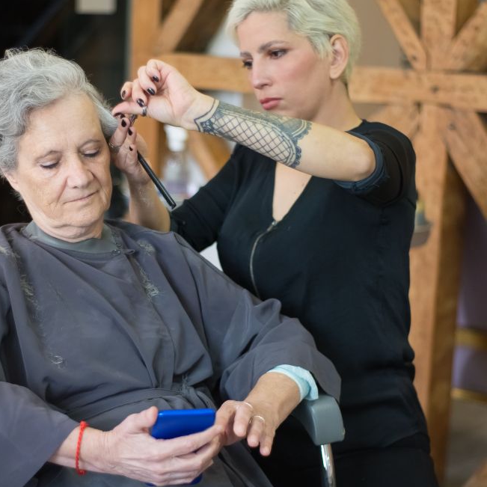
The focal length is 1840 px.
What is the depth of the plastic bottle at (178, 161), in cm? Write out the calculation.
Edges: (165, 127), (187, 198)
True span ≈ 16.7 cm
Apparent span = √((187 - 165)² + (198 - 127)²) = 74 px
Distance from the camera = focal length · true span / apparent span = 1840 · 16.7 / 74 = 415.2 cm
